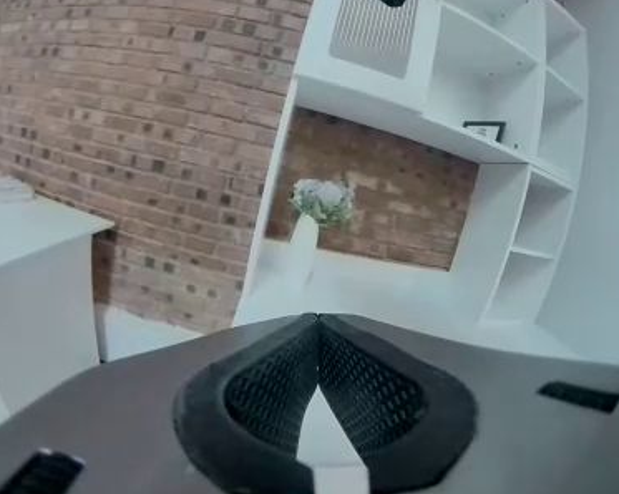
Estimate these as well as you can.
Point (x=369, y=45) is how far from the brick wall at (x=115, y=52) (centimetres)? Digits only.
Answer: 87.5
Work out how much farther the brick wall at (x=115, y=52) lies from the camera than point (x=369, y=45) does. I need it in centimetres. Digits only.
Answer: 16.7
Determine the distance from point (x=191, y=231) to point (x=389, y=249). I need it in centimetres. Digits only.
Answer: 70.2
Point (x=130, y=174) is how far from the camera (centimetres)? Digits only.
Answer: 72.9
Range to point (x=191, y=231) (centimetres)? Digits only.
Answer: 81.4
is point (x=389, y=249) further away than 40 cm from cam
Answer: yep
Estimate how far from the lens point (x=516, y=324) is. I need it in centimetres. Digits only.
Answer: 72.3
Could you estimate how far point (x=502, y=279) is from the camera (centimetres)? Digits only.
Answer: 88.7
